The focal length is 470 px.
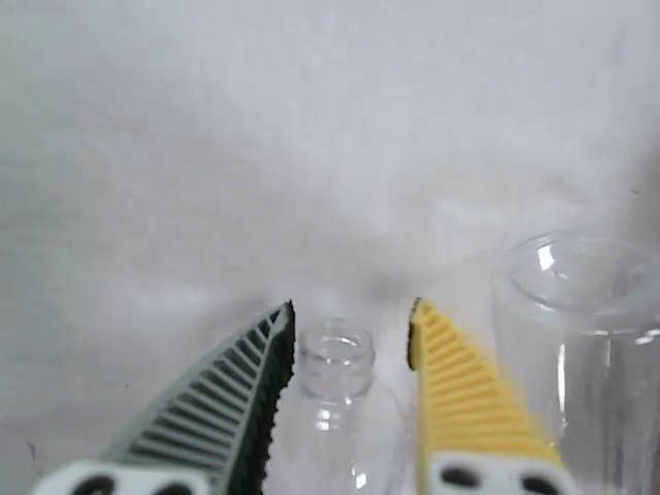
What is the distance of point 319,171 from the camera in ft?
0.411

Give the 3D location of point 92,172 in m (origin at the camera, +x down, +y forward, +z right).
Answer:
(-0.019, 0.121, -0.059)

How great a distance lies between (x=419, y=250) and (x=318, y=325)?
0.128 feet

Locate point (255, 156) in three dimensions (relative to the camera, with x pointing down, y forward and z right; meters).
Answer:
(-0.023, 0.122, -0.017)

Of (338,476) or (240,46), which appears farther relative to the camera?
(338,476)

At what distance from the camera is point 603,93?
0.390 feet

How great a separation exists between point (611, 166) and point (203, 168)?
109 millimetres

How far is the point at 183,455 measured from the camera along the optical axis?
0.082m

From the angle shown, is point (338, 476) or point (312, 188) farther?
point (338, 476)

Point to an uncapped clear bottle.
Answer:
(335, 363)

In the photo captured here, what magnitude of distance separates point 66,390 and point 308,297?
0.282 ft

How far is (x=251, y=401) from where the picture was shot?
95 mm

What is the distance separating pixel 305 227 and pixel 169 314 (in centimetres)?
4.9

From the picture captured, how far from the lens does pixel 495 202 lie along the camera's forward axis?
0.424ft

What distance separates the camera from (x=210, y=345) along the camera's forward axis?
0.479ft

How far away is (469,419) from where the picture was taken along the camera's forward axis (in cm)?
9.1

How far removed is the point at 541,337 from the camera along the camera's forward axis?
14.7cm
